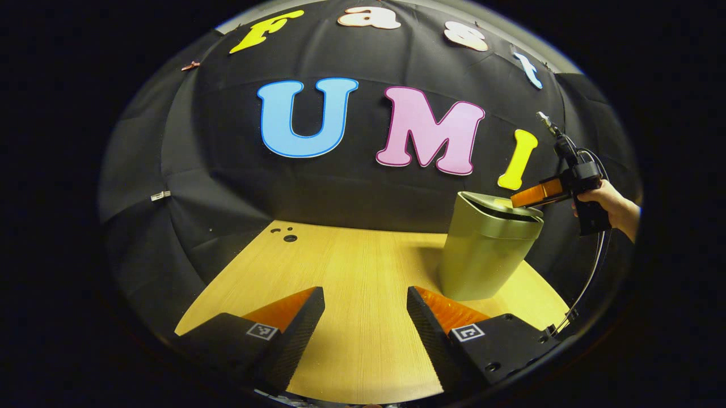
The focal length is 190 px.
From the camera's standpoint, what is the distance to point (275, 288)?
0.394m

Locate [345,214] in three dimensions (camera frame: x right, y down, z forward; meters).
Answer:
(-0.076, 0.022, 0.683)

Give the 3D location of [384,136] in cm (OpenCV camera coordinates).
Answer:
(6.2, -25.7, 52.4)

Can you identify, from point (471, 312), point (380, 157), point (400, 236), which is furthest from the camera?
point (400, 236)

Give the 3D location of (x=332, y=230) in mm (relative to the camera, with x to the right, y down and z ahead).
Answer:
(-132, 100, 728)

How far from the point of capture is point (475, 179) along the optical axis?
0.580m

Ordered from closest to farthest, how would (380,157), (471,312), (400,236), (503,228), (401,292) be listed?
(471,312) → (503,228) → (401,292) → (380,157) → (400,236)

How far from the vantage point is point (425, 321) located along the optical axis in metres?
0.092

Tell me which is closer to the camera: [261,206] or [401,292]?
[401,292]

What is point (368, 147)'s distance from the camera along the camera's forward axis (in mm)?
541

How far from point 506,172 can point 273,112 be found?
89.6cm

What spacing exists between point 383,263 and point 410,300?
434 mm

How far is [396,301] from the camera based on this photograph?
1.314 ft

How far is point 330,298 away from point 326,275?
3.70 inches

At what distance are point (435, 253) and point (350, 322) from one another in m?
0.419

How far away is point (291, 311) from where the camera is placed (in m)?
0.100

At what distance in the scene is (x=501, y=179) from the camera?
573mm

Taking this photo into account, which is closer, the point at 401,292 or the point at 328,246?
the point at 401,292

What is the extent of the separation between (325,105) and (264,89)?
235mm

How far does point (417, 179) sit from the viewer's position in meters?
0.601

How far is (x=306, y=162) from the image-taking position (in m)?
0.558

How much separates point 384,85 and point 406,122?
153 mm

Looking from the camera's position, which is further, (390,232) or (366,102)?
(390,232)
